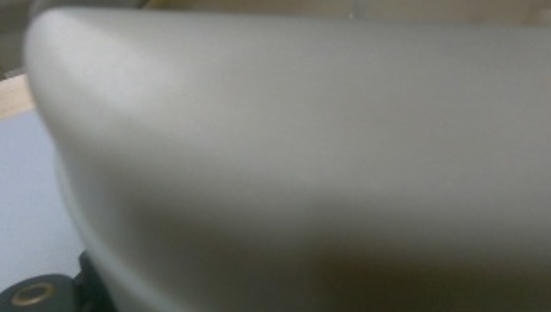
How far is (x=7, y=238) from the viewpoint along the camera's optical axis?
0.166 m

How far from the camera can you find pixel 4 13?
113.3 cm

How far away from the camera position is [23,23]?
3.847 feet

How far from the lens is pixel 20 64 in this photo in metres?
1.209

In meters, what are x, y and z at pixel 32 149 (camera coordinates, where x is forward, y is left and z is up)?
(0.212, 0.128, 0.003)

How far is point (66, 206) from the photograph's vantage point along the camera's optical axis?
0.571 feet

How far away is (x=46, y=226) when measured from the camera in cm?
17.1

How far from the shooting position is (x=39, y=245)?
163 millimetres

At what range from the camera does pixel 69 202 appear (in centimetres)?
17.3

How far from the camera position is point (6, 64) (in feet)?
3.876
